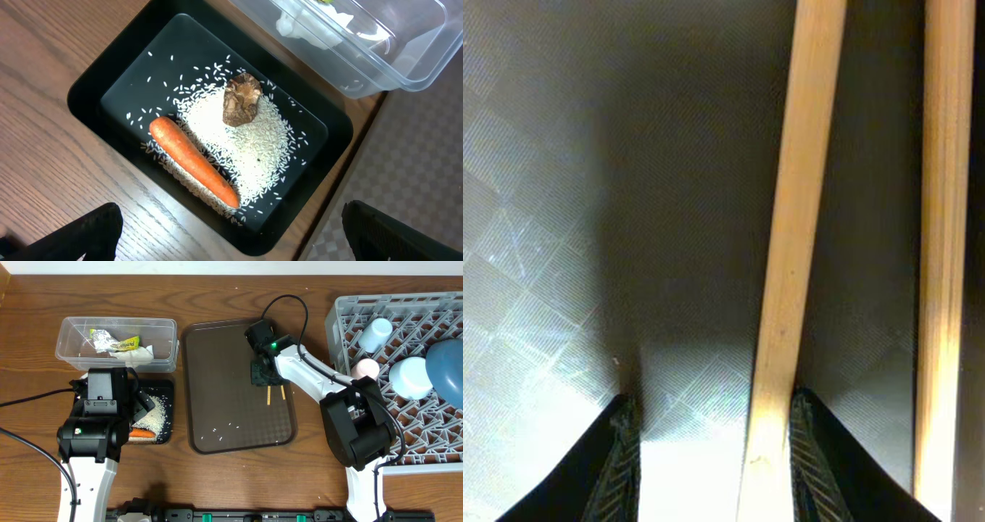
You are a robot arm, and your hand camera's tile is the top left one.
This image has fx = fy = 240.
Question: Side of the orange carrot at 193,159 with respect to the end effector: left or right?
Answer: Going by the photo, left.

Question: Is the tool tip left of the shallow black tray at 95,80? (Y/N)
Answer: N

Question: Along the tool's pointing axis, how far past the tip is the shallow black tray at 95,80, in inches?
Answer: I'd say 7.5 in.

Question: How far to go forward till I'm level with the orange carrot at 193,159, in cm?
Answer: Close to 14.8 cm.

